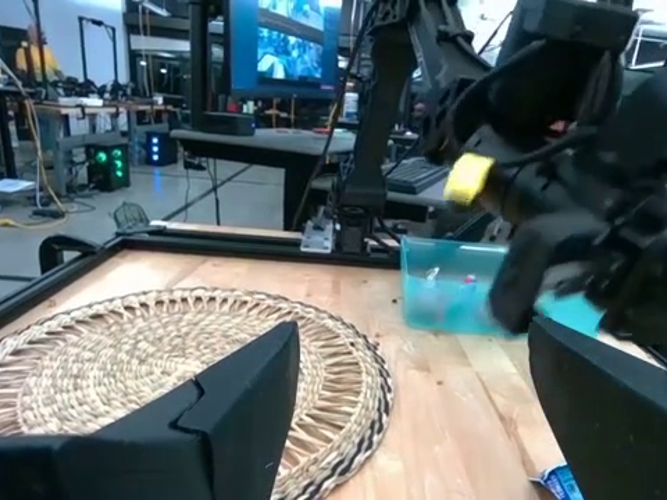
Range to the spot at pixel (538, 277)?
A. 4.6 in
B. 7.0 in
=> B. 7.0 in
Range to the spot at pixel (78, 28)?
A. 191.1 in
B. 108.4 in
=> A. 191.1 in
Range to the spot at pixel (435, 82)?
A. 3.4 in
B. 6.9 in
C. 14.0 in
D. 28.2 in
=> C. 14.0 in
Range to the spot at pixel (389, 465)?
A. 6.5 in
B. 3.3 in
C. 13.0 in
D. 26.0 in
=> C. 13.0 in
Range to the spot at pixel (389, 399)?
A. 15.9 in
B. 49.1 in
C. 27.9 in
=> A. 15.9 in
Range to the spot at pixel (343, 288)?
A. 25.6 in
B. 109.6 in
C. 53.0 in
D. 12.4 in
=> A. 25.6 in
